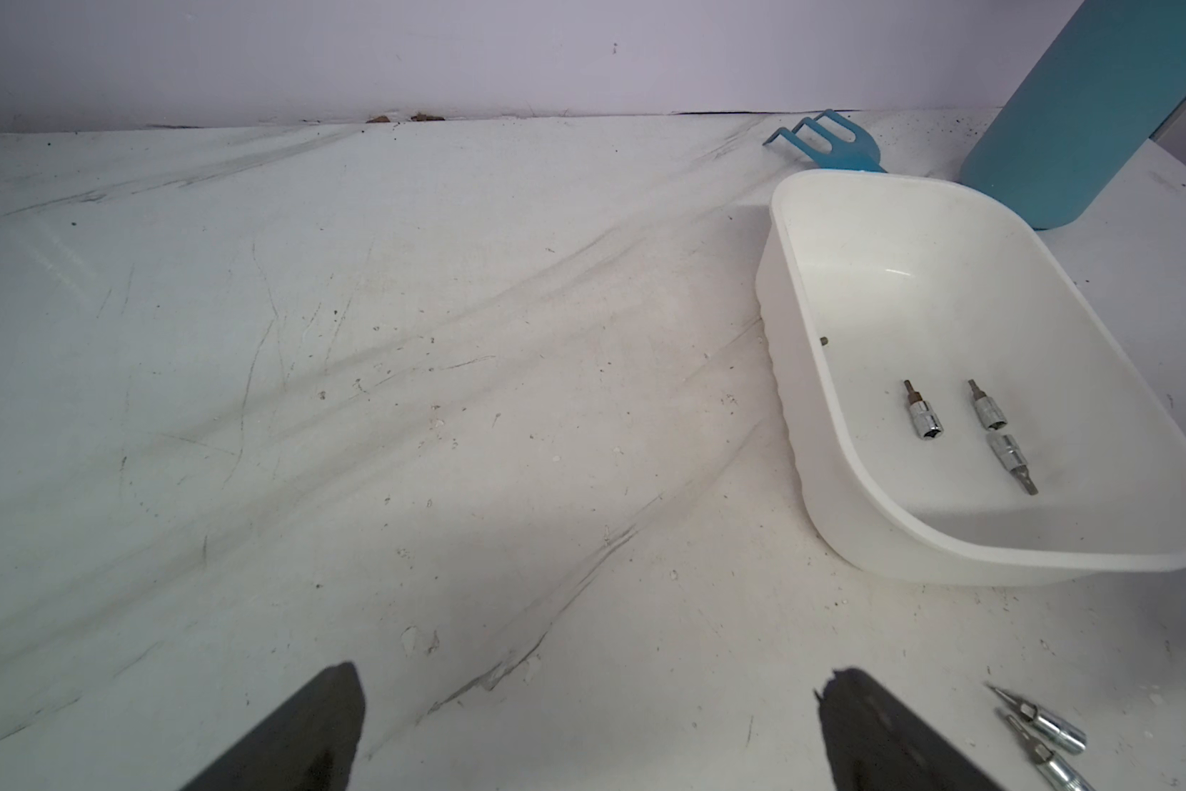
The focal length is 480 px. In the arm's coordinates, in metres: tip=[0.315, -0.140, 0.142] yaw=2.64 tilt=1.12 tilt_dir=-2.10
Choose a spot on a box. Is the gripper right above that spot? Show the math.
Box: at (962, 564)
Where the gripper would land: (579, 755)
Offset right in the image ≈ 0.149 m
Offset up in the image ≈ 0.055 m
Image right, in the arm's axes = (cos(yaw), sin(yaw)) = (cos(2.64), sin(2.64)) = (-0.877, 0.481)
Image up, in the arm's axes = (-sin(yaw), cos(yaw)) = (-0.481, -0.877)
Move = offset right * image right + offset up * image up = 0.149 * (-0.877, 0.481) + 0.055 * (-0.481, -0.877) = (-0.157, 0.023) m
New position = tip + move = (0.315, -0.140) + (-0.157, 0.023) = (0.158, -0.117) m
Distance to move = sqrt((-0.157)^2 + 0.023^2) = 0.159 m
Lined up (within 0.02 m)? 0.159 >= 0.02, so no
